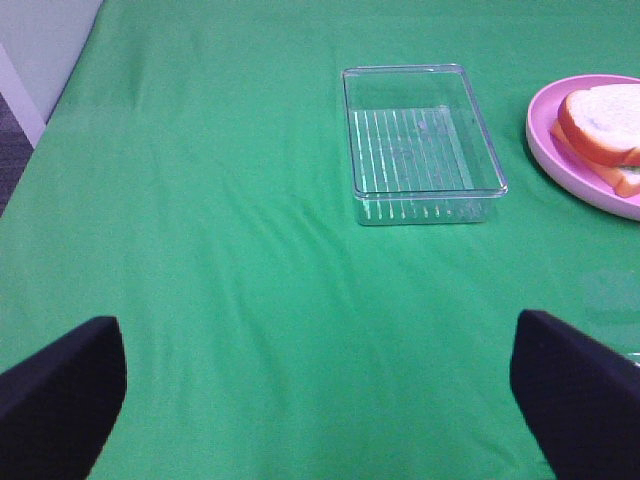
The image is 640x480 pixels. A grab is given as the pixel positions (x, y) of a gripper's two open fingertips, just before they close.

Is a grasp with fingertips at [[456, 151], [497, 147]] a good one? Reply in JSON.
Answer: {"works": true}

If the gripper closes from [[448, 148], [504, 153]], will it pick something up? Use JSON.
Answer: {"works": true}

